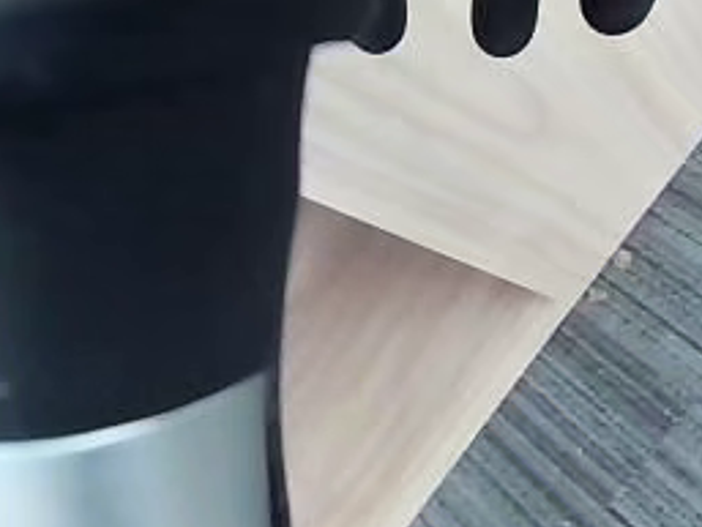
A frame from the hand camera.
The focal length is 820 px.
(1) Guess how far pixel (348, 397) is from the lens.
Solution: 690 millimeters
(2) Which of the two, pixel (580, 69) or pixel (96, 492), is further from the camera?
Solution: Pixel (580, 69)
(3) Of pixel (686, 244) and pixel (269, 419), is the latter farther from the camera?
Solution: No
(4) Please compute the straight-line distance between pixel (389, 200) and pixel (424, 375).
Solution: 296 millimeters
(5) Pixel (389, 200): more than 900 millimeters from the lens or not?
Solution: No
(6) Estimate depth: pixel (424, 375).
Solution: 656 millimeters
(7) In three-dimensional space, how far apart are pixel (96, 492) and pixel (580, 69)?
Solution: 424 millimeters
